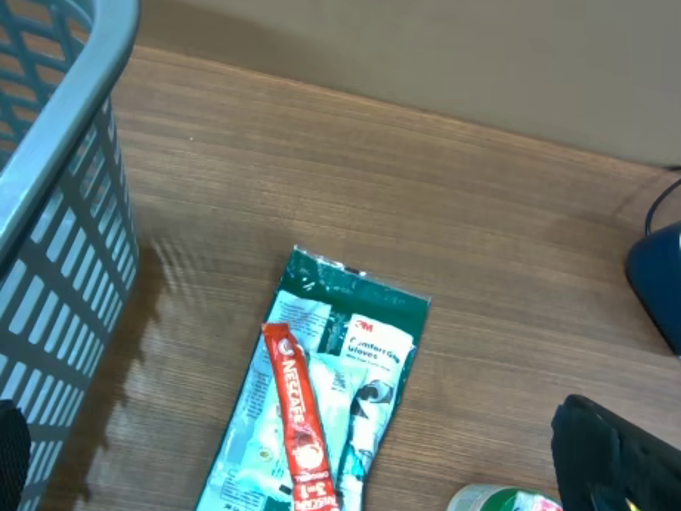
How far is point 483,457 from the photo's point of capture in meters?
0.424

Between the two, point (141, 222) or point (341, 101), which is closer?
point (141, 222)

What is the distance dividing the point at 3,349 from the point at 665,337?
555 millimetres

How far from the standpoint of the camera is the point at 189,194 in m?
0.470

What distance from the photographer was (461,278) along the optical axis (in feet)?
1.598

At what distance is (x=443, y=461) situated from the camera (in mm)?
416

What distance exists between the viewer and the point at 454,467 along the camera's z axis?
1.365 ft

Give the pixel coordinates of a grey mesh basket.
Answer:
(36, 182)

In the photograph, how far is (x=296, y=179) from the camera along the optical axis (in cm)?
49.7

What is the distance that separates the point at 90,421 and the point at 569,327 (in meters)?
0.447

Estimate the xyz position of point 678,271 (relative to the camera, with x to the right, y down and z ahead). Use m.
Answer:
(0.305, 0.014, 0.456)

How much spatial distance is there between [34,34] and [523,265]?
1.518ft

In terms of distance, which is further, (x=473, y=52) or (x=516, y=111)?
(x=516, y=111)

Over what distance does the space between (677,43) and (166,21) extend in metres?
0.495

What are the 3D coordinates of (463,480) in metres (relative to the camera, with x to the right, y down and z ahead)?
(0.103, 0.191, 0.413)

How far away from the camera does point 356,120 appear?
541 mm

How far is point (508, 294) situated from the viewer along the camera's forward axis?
0.489m

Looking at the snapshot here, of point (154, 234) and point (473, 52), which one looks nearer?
point (154, 234)
